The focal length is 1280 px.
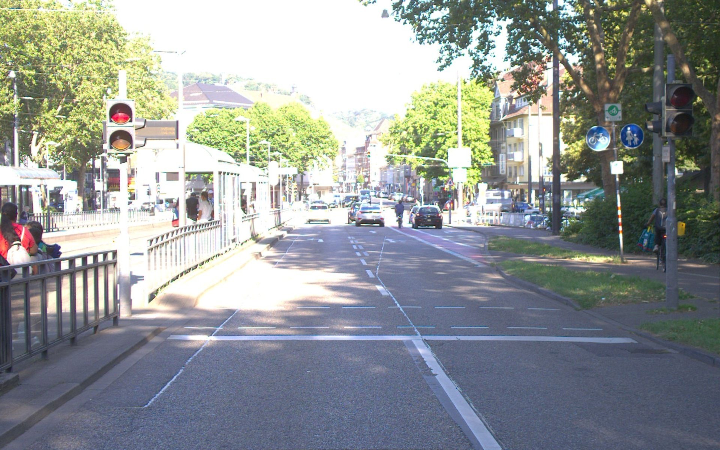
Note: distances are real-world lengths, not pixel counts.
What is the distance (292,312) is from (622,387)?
846 centimetres

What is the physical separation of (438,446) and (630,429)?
5.48 feet

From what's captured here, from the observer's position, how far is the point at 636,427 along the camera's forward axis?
9377 millimetres

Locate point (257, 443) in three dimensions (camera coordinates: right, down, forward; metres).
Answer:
(-0.68, 1.49, 8.64)

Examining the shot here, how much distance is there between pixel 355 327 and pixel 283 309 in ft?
9.79

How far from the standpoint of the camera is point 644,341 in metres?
15.7

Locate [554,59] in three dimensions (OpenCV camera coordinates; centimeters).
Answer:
(818, -667, 5349)

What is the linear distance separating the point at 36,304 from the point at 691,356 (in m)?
7.00

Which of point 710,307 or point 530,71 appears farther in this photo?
point 530,71

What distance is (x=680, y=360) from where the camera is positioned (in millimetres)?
13826

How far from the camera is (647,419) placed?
32.0 feet

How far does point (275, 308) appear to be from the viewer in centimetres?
1997

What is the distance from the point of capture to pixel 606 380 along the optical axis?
39.3ft

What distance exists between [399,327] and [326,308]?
3.14m

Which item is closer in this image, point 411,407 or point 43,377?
point 411,407

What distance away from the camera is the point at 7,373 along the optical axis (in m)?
10.6

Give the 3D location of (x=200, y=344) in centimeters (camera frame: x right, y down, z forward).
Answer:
(-183, 144, 1501)

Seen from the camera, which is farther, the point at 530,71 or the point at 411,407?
the point at 530,71

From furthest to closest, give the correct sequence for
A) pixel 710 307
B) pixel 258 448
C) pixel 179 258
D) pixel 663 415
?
pixel 179 258 → pixel 710 307 → pixel 663 415 → pixel 258 448

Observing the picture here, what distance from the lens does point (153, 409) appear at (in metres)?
10.2

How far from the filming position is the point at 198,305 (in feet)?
66.2

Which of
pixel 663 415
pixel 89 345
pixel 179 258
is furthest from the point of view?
pixel 179 258

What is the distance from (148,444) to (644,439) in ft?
11.1
